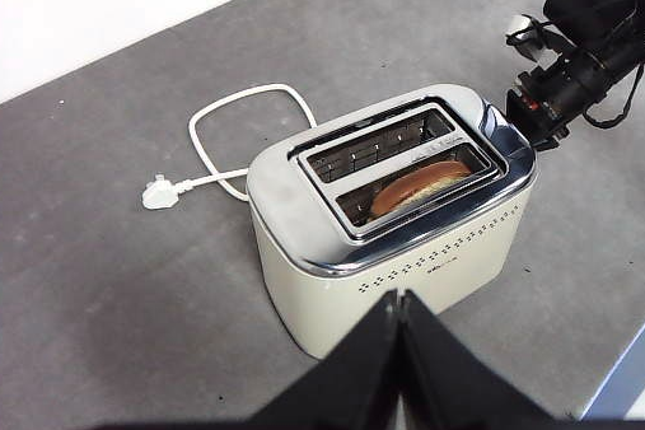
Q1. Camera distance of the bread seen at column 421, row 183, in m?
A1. 0.482 metres.

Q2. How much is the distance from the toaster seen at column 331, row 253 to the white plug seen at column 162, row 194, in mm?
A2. 318 millimetres.

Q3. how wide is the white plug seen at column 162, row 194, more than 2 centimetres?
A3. Yes.

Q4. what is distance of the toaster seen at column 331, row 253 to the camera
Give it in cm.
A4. 43.5 centimetres.

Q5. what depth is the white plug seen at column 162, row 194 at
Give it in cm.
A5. 66.1 centimetres.

